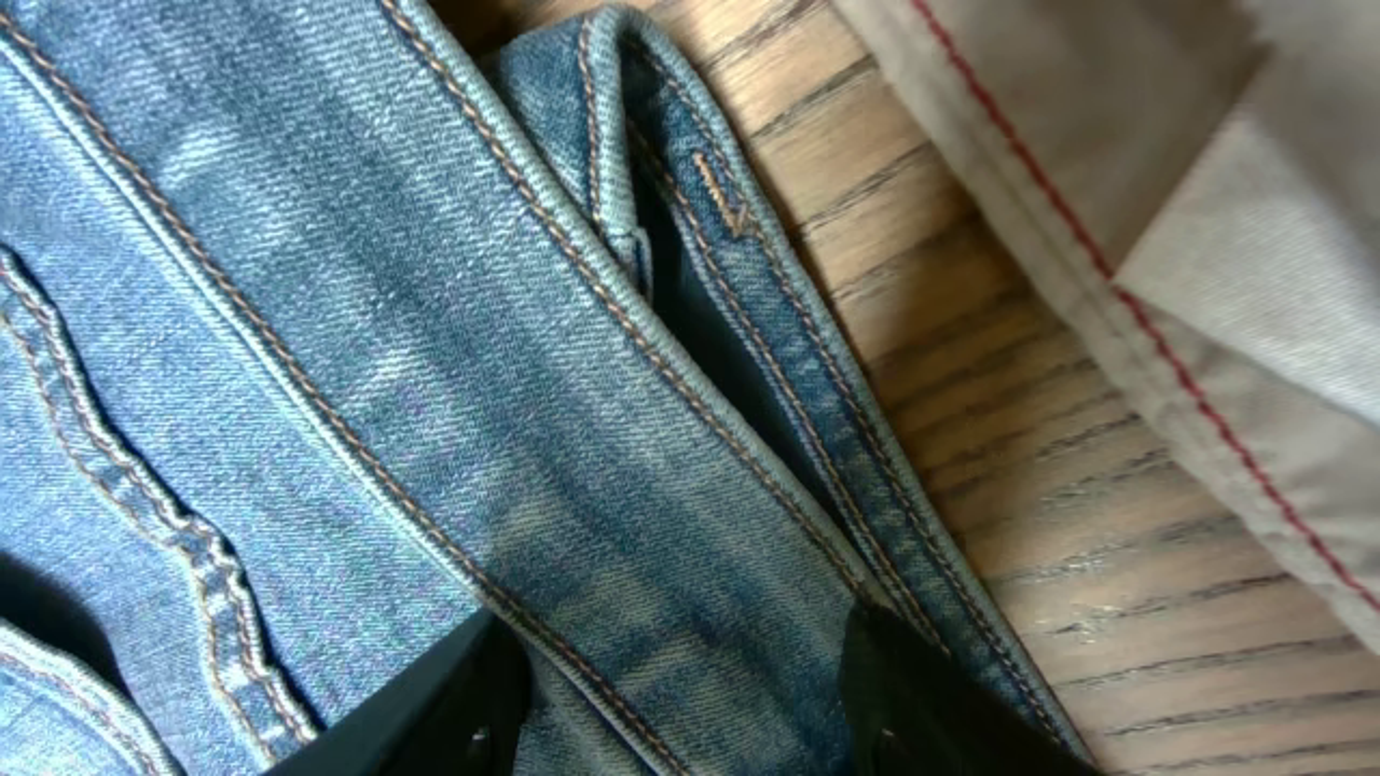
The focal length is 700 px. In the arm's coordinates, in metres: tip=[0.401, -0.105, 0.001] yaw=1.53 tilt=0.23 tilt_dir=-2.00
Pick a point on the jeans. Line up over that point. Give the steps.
Jeans: pixel (428, 369)
Where the gripper would land: (682, 641)
Gap right in the picture ~ -0.033 m
Gap up in the picture ~ 0.037 m
Picture right, in the arm's axes = (cos(yaw), sin(yaw)) = (cos(1.53), sin(1.53)) = (0.041, 0.999)
Picture up, in the arm's axes = (-sin(yaw), cos(yaw)) = (-0.999, 0.041)
Move = gap right * picture right + gap up * picture up = -0.033 * (0.041, 0.999) + 0.037 * (-0.999, 0.041) = (-0.038, -0.031) m
Target = tip + move = (0.401, -0.105) + (-0.038, -0.031) = (0.363, -0.136) m
Distance to move = sqrt((-0.038)**2 + (-0.031)**2) = 0.049 m
Lined up before the move (within 0.02 m)? 0.049 >= 0.02, so no
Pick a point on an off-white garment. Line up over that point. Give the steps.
Off-white garment: pixel (1152, 128)
Where the gripper would land: (682, 641)
Gap right in the picture ~ 0.044 m
Gap up in the picture ~ 0.066 m
Picture right, in the arm's axes = (cos(yaw), sin(yaw)) = (cos(1.53), sin(1.53)) = (0.041, 0.999)
Picture up, in the arm's axes = (-sin(yaw), cos(yaw)) = (-0.999, 0.041)
Move = gap right * picture right + gap up * picture up = 0.044 * (0.041, 0.999) + 0.066 * (-0.999, 0.041) = (-0.064, 0.047) m
Target = tip + move = (0.401, -0.105) + (-0.064, 0.047) = (0.337, -0.058) m
Distance to move = sqrt((-0.064)**2 + 0.047**2) = 0.079 m
Lined up before the move (within 0.02 m)? 0.079 >= 0.02, so no
